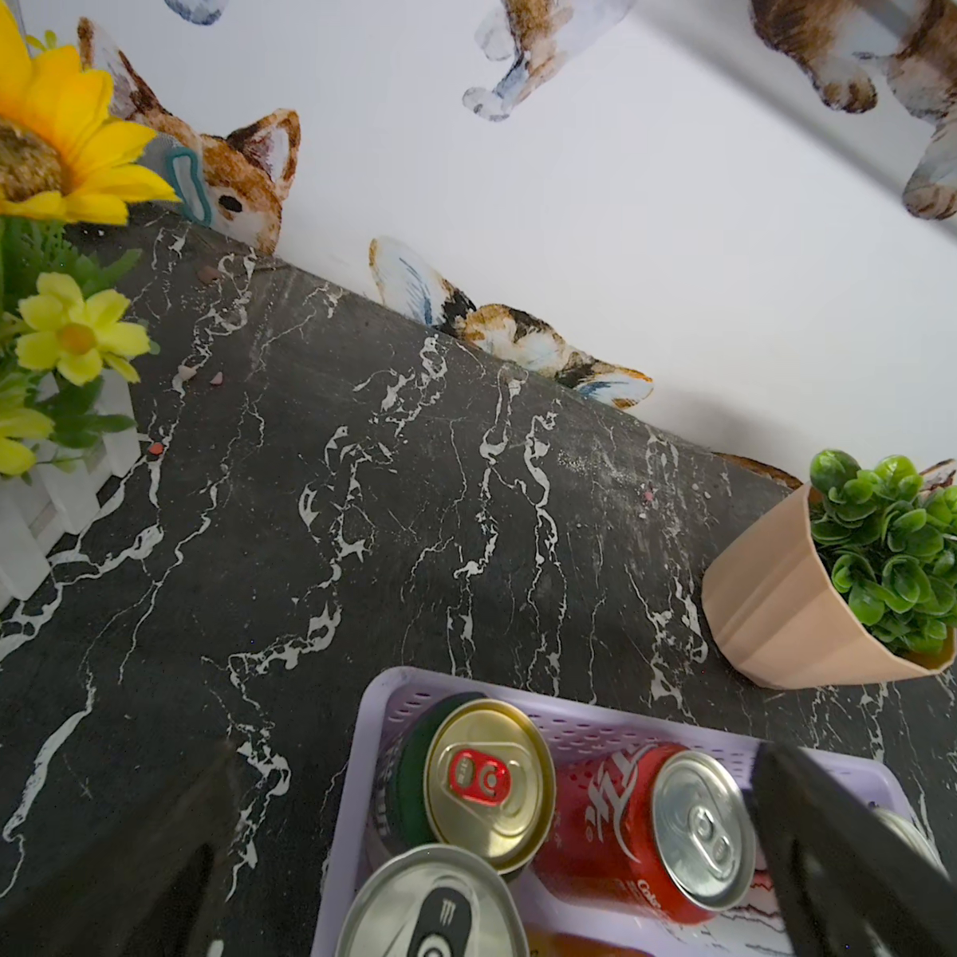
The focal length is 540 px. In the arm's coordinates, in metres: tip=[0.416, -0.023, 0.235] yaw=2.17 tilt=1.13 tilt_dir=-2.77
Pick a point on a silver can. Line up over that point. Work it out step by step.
Silver can: at (431, 905)
Going straight down, the gripper lands at: (338, 823)
Error right in the picture ≈ 0.021 m
Error up in the picture ≈ -0.021 m
Picture right, in the arm's axes = (cos(yaw), sin(yaw)) = (cos(2.17), sin(2.17)) = (-0.564, 0.826)
Picture up, in the arm's axes = (-sin(yaw), cos(yaw)) = (-0.826, -0.564)
Move = error right × picture right + error up × picture up = 0.021 × (-0.564, 0.826) + (-0.021) × (-0.826, -0.564) = (0.006, 0.029) m
New position = tip + move = (0.416, -0.023) + (0.006, 0.029) = (0.422, 0.006) m
Distance to move = √(0.006² + 0.029²) = 0.030 m
Already lined up (within 0.02 m)? 0.030 ≥ 0.02, so no
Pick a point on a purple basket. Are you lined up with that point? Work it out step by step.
Purple basket: at (580, 729)
Going straight down, the gripper lands at: (338, 823)
Error right in the picture ≈ 0.113 m
Error up in the picture ≈ 0.041 m
Picture right, in the arm's axes = (cos(yaw), sin(yaw)) = (cos(2.17), sin(2.17)) = (-0.564, 0.826)
Picture up, in the arm's axes = (-sin(yaw), cos(yaw)) = (-0.826, -0.564)
Move = error right × picture right + error up × picture up = 0.113 × (-0.564, 0.826) + 0.041 × (-0.826, -0.564) = (-0.098, 0.070) m
New position = tip + move = (0.416, -0.023) + (-0.098, 0.070) = (0.318, 0.047) m
Distance to move = √((-0.098)² + 0.070²) = 0.120 m
Lined up (within 0.02 m)? 0.120 ≥ 0.02, so no
